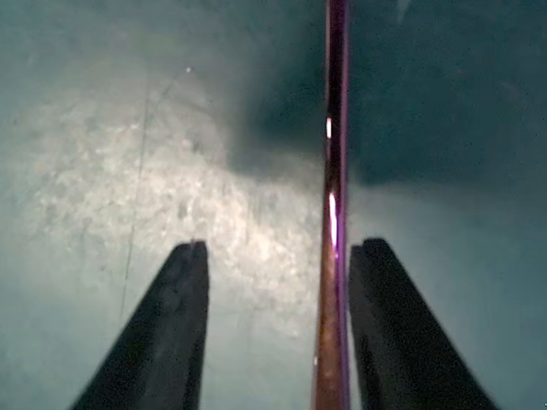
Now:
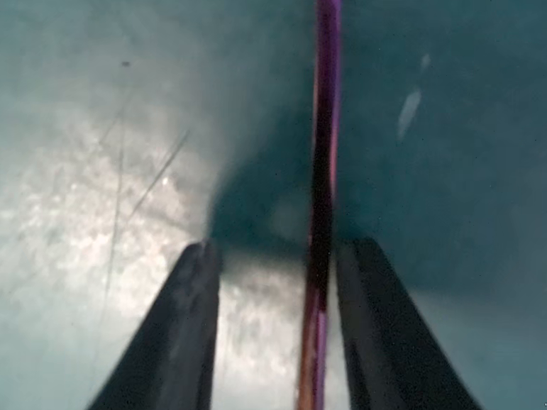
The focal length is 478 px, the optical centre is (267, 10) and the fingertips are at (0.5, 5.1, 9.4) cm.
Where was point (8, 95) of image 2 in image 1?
out of view
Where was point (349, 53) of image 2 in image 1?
out of view
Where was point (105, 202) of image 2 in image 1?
[135, 92]
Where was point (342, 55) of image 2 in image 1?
out of view
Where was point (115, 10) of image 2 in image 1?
out of view
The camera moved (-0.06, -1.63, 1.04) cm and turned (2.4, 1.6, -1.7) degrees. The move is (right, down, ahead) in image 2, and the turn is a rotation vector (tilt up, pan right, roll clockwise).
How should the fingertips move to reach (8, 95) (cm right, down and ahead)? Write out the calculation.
Same point in image 1: out of view, so can't triangulate
Estimated depth: about 10.1 cm
Right of the camera = (x - centre x) * depth / focal length = (8 - 267) * 10.1 / 478 = -5.5 cm
Down from the camera = (y - centre y) * depth / focal length = (95 - 10) * 10.1 / 478 = 1.8 cm
Offset = (right, down, depth) - fingertips = (-5.5, 1.8, 10.1) - (0.5, 5.1, 9.4) = (-6.0, -3.3, 0.7) cm
Would closing now pinch that exact spot? no
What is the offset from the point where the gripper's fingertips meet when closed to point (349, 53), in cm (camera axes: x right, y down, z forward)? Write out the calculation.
Same point in image 1: out of view, so can't triangulate
Estimated depth: about 9.4 cm
Right of the camera = (x - centre x) * depth / focal length = (349 - 267) * 9.4 / 478 = 1.6 cm
Down from the camera = (y - centre y) * depth / focal length = (53 - 10) * 9.4 / 478 = 0.8 cm
Offset = (right, down, depth) - fingertips = (1.6, 0.8, 9.4) - (0.5, 5.1, 9.4) = (1.1, -4.3, 0.0) cm
Would closing now pinch that exact spot? no
